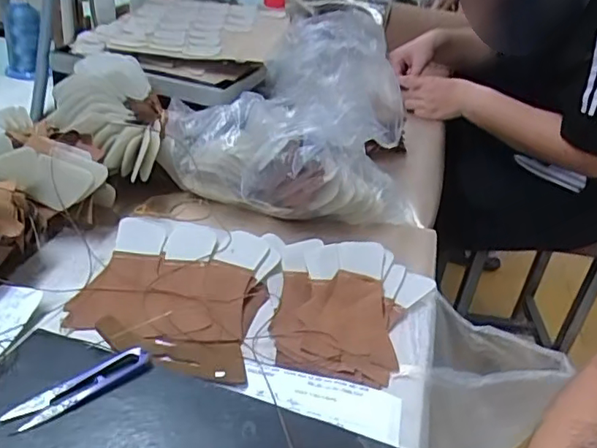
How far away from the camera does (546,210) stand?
3.434ft

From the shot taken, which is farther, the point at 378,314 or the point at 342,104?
the point at 342,104

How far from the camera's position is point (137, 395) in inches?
15.86

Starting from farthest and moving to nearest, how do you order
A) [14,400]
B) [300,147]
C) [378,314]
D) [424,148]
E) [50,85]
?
1. [424,148]
2. [50,85]
3. [300,147]
4. [378,314]
5. [14,400]

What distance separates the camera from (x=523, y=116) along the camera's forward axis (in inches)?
39.96

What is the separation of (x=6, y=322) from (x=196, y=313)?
0.153 meters

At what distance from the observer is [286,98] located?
2.241ft

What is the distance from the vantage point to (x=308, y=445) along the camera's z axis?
1.262 feet

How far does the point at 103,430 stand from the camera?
1.247 feet

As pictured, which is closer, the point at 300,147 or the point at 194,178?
the point at 300,147

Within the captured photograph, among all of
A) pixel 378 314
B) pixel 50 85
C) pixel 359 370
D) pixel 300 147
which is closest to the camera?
pixel 359 370

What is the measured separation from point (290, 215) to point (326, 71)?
17.8 cm

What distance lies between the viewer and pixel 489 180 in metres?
1.038

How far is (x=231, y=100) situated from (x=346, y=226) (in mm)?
209

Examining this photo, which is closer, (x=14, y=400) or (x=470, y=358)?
(x=14, y=400)

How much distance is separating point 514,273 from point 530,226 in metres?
0.845

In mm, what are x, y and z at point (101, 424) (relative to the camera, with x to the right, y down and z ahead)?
(-132, 134, 384)

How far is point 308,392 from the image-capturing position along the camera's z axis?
17.63 inches

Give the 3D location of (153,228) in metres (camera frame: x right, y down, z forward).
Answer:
(-0.155, 0.005, 0.605)

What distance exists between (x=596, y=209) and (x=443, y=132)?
33.9 centimetres

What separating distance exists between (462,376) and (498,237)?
2.015 feet

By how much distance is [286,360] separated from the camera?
0.472 m

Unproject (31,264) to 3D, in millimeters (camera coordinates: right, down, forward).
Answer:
(-249, 38, 535)
